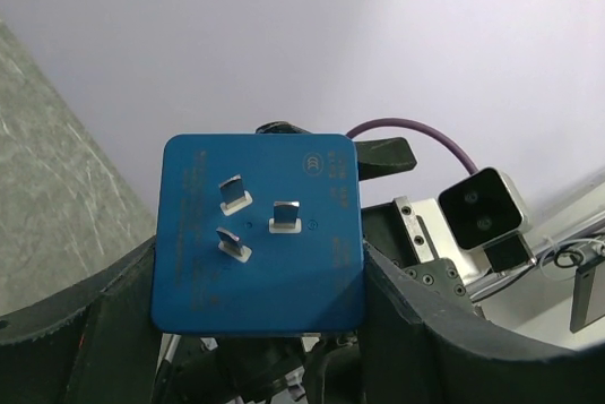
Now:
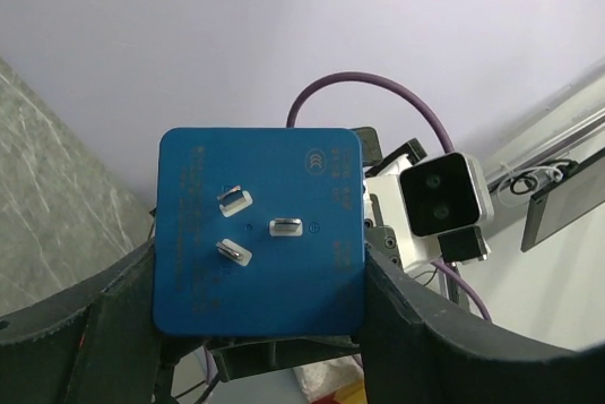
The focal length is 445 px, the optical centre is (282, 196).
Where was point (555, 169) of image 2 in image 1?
[603, 244]
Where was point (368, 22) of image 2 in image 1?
[409, 96]
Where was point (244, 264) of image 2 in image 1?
moved
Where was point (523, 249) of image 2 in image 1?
[572, 330]
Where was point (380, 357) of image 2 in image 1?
on the gripper
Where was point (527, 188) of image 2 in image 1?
[572, 262]
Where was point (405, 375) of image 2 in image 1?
on the gripper
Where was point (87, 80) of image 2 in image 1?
[148, 140]
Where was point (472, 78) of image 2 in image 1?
[511, 152]
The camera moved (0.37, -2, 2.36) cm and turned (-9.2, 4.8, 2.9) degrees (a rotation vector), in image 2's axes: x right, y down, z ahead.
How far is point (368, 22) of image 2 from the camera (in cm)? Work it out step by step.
In image 1: (409, 96)
Lens distortion: small
With the camera's turn undone = (409, 96) rotated by (9.2, -4.8, -2.9) degrees = (368, 15)
Parallax in y = 15 - 22 = -7 px, too small to triangulate
Estimated depth ≈ 68.2 cm
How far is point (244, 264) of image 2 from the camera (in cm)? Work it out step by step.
In image 1: it moved, so can't triangulate
Estimated depth ≈ 12.1 cm
